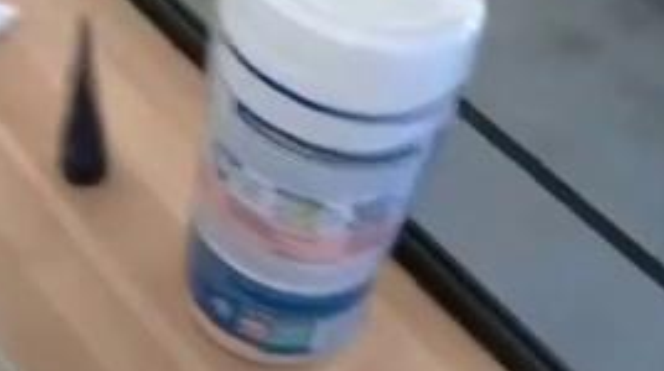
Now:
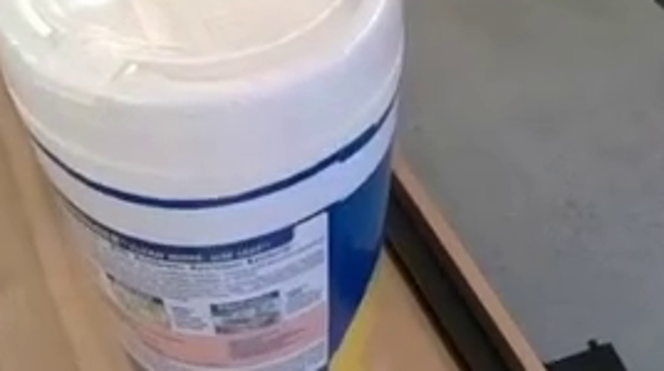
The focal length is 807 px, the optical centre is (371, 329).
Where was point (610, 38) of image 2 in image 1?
hidden
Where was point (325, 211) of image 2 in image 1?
[435, 135]
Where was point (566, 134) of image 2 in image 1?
hidden
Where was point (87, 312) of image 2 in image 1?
[129, 274]
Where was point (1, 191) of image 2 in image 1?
[14, 184]
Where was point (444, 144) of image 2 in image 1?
hidden
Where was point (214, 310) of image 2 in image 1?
[352, 212]
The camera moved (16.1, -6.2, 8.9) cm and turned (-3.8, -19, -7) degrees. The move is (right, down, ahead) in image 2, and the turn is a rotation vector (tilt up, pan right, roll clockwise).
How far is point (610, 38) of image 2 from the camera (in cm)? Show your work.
Same point in image 1: hidden, so can't triangulate
Depth by eye ~ 177.5 cm
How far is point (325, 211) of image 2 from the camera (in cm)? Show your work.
Same point in image 1: (435, 135)
Lens distortion: small
Without the rotation = (435, 135) rotated by (3.8, 19, 7) degrees = (757, 84)
Disparity in x = 757 - 325 = 432 px
Pixels from centre = 757 - 371 = 386 px
Depth = (focal length * move right - pixels from centre * move ahead) / disparity = (807 * 16.1 - 386 * 8.9) / 432 = (12992.7 - 3435.4) / 432 = 9557.3 / 432 = 22.1 cm
